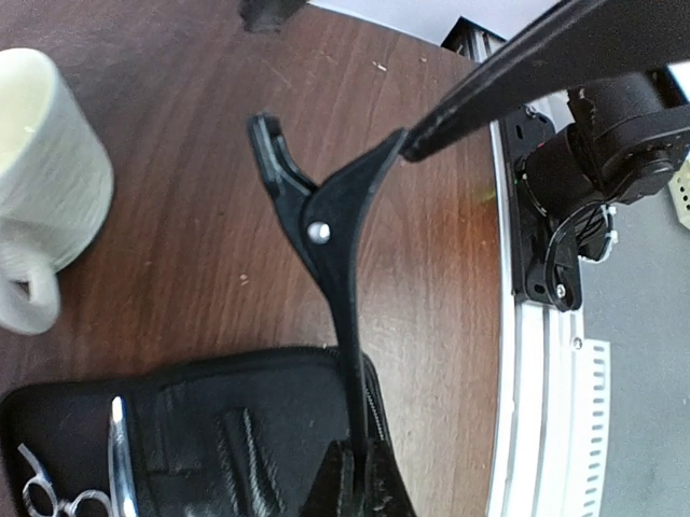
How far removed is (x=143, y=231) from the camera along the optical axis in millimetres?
181

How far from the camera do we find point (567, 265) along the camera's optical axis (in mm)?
255

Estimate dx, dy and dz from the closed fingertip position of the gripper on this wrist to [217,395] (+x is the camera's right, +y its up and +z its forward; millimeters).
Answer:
(-67, -8, 67)

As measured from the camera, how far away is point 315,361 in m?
0.18

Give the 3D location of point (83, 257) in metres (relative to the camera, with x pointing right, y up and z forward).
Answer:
(-0.152, 0.007, 0.166)

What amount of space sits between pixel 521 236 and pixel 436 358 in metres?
0.11

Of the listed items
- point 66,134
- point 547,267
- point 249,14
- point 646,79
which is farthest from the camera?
point 547,267

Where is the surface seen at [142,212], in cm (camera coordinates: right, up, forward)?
(-12.2, 3.3, 18.3)

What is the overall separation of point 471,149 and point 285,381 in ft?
0.74

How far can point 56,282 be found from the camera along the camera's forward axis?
156 millimetres

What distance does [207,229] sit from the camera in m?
0.19

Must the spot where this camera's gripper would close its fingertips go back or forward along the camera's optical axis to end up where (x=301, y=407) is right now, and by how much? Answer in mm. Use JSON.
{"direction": "forward", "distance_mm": 74}

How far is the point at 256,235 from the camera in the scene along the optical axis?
200 mm

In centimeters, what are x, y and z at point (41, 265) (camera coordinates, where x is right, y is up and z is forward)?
(-15.9, 0.2, 13.8)

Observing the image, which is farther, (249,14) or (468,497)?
(468,497)

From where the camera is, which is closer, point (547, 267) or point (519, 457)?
point (519, 457)

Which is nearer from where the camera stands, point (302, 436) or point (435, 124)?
point (435, 124)

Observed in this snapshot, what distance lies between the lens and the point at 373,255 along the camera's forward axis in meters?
0.22

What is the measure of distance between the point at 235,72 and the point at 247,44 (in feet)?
0.12

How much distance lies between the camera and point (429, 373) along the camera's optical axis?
0.21 meters

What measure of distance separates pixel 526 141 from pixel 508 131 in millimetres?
21

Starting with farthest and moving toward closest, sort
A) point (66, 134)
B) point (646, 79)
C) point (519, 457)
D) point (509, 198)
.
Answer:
point (509, 198) > point (519, 457) > point (646, 79) > point (66, 134)

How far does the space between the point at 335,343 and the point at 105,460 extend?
0.457ft

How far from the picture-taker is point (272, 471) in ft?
0.51

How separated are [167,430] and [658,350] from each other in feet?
1.43

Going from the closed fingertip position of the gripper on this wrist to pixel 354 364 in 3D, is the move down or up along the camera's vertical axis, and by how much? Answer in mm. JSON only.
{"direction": "up", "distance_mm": 33}

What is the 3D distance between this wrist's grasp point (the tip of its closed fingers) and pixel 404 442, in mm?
112
